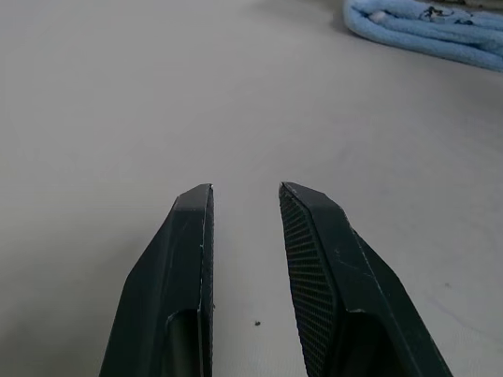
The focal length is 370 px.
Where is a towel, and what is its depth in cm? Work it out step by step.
Position in the image: (452, 34)
Edges: (424, 52), (435, 5)
Size in pixels = sqrt((435 - 424)^2 + (52 - 5)^2) = 48 px
Physical size ≈ 4.6 cm
Depth = focal length * physical size / size in pixels = 370 * 4.6 / 48 = 35.5 cm
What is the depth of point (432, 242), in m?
0.162
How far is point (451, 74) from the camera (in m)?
0.316
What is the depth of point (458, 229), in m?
0.171
